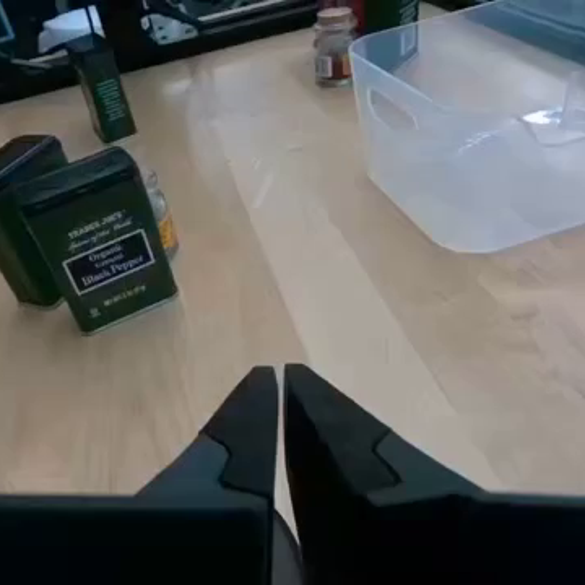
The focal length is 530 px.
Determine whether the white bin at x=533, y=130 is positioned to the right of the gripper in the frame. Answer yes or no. Yes.
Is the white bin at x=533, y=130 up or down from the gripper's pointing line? Up.
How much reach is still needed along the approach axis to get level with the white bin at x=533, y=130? 16.4cm.
